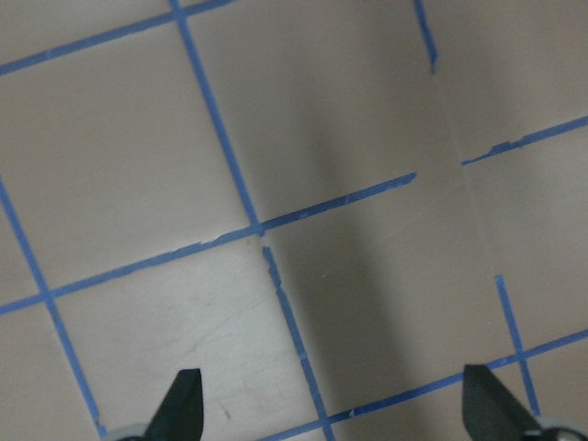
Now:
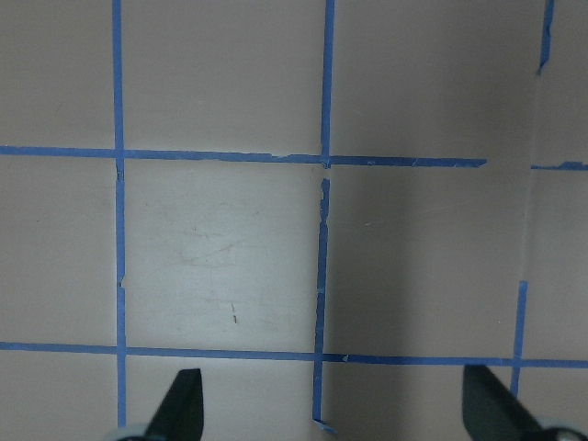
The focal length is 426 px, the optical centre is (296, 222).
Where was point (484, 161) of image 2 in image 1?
[414, 174]
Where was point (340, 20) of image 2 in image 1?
[221, 86]
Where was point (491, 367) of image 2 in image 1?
[495, 369]
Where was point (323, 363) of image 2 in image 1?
[332, 426]
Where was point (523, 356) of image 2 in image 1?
[524, 348]
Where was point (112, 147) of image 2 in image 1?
[36, 292]
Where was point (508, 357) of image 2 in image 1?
[511, 354]
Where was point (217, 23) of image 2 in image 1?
[98, 132]
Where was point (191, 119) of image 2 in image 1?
[108, 236]
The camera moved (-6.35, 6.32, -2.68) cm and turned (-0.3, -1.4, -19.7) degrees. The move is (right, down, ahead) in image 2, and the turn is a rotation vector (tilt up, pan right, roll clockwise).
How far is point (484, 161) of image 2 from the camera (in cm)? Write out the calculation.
In image 1: (414, 174)
Lens distortion: small
Corrected for the turn = (414, 174) rotated by (0.3, 1.4, 19.7) degrees = (435, 216)
Shift in y = 216 - 161 = 55 px
Pixels from centre = 216 - 222 = -6 px
Depth = (focal length * move down - pixels from centre * move ahead) / shift = (426 * 6.32 - (-6) * (-2.68)) / 55 = (2692.32 - 16.08) / 55 = 2676.24 / 55 = 48.7 cm
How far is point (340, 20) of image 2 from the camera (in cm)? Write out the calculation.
In image 1: (221, 86)
Lens distortion: small
Corrected for the turn = (221, 86) rotated by (0.3, 1.4, 19.7) degrees = (282, 68)
Shift in x = 282 - 340 = -58 px
Pixels from centre = 282 - 296 = -14 px
Depth = (focal length * move right - pixels from centre * move ahead) / shift = (426 * (-6.35) - (-14) * (-2.68)) / (-58) = (-2705.1 - 37.52) / (-58) = -2742.62 / (-58) = 47.3 cm
